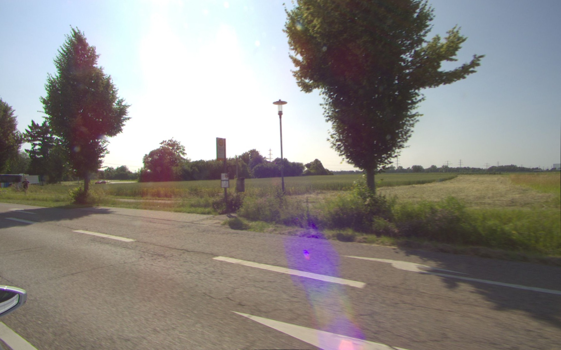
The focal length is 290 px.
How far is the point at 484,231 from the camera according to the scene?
304 inches

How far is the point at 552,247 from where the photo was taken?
7075mm

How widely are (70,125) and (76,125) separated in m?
1.50

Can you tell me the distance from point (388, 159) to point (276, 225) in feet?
14.1

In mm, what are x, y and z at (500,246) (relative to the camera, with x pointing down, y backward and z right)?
(1582, -7184, 5510)

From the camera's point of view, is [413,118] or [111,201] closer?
[413,118]

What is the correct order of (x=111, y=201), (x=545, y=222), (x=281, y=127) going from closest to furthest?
(x=545, y=222), (x=281, y=127), (x=111, y=201)

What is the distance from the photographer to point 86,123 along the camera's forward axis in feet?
65.0

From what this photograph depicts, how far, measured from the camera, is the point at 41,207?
16.2 meters

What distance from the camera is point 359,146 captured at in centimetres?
907

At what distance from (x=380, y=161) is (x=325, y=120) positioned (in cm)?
237

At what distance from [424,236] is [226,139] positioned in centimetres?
904

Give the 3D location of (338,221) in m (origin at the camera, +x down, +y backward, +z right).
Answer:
(1.36, -9.75, 1.97)

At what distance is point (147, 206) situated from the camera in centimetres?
1636

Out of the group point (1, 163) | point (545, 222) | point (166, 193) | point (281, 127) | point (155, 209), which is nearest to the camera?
point (545, 222)

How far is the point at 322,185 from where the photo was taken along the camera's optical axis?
24.2 meters

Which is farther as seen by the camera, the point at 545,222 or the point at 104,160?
the point at 104,160

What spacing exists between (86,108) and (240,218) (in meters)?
15.2

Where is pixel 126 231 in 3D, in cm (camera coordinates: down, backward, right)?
(151, -875, -470)

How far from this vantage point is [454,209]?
8657mm

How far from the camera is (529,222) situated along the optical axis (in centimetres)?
771

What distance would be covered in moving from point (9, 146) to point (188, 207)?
29485 mm

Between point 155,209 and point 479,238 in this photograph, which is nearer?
point 479,238
